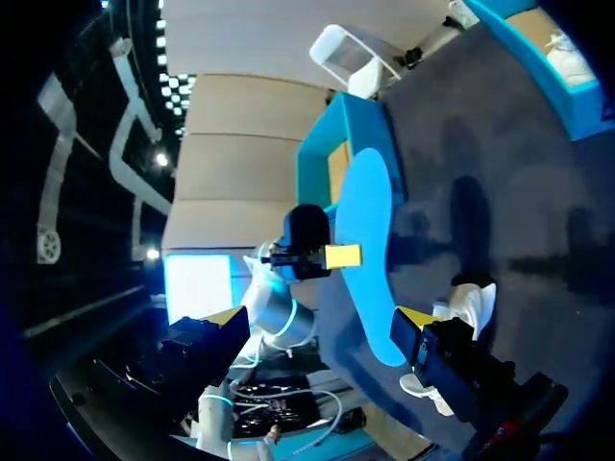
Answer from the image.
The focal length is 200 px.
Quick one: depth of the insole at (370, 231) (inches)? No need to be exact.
8 in
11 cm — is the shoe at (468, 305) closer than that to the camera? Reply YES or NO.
NO
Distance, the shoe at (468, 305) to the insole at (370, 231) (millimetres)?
187 mm
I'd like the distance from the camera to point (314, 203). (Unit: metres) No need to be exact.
0.75 m
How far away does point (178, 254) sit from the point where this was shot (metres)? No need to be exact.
1.48 m
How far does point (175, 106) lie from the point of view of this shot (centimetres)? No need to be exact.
316 cm
